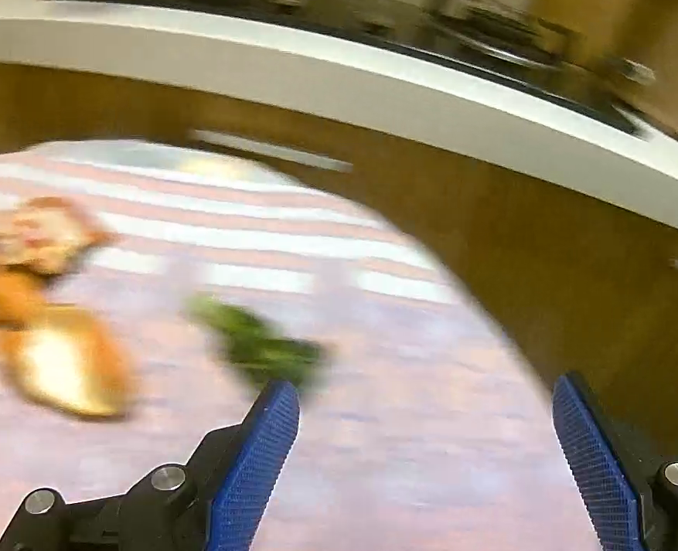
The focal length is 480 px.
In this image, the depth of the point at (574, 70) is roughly 23.4 inches.
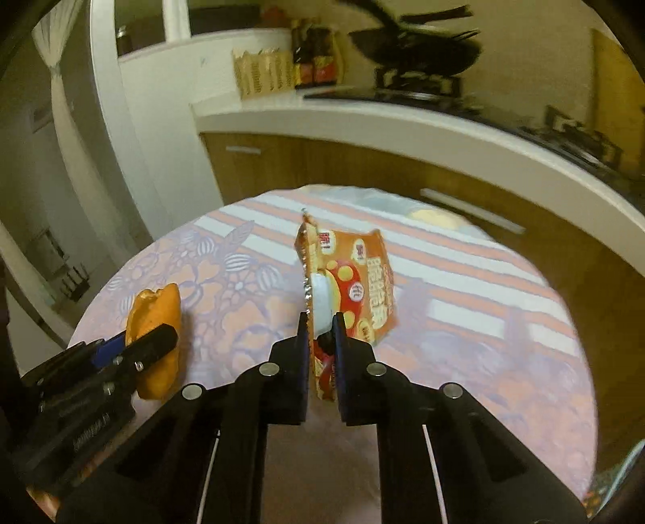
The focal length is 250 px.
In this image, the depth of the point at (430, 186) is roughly 11.6 inches.
